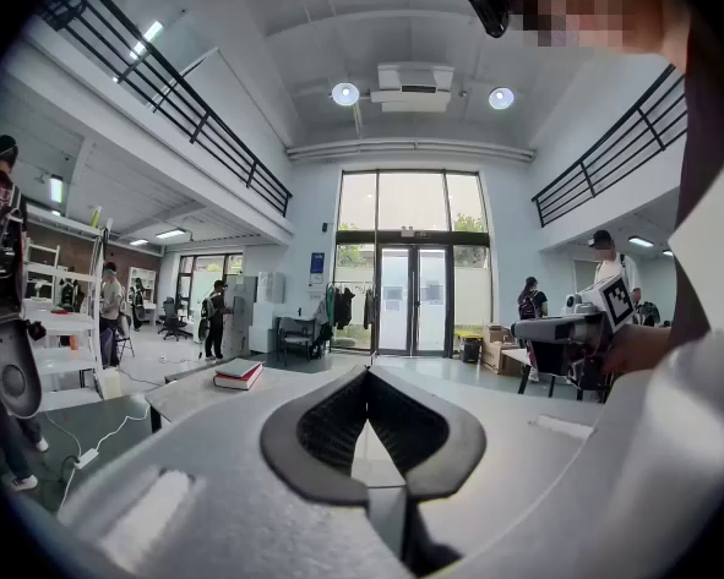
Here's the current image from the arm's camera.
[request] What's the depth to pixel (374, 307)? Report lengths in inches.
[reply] 145.2 in
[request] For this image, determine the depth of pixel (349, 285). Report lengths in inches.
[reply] 152.0 in
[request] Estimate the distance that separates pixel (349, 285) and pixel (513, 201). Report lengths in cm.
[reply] 427.6 cm
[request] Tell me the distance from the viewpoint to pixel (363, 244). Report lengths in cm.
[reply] 401.9 cm
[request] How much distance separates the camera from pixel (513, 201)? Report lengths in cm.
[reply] 326.4 cm
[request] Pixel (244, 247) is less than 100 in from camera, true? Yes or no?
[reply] no
